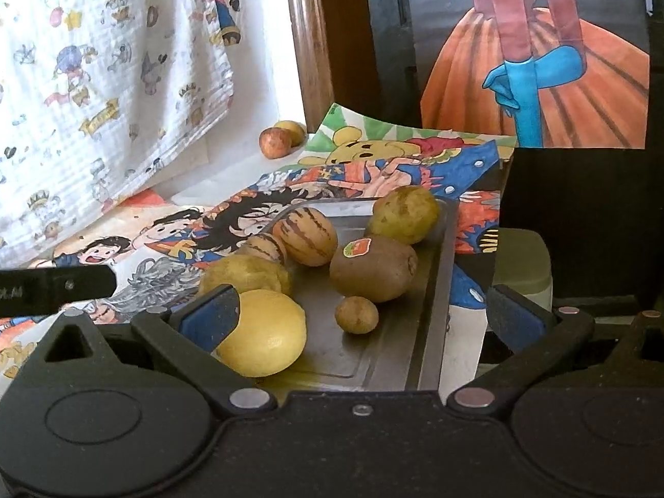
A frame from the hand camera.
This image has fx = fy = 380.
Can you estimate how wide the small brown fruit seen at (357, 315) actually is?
29 mm.
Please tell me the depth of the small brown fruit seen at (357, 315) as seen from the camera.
243 mm.
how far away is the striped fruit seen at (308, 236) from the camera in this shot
323 mm.
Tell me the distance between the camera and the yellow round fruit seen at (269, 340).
203 mm.
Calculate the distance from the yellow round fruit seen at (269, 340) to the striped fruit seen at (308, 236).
129 mm.
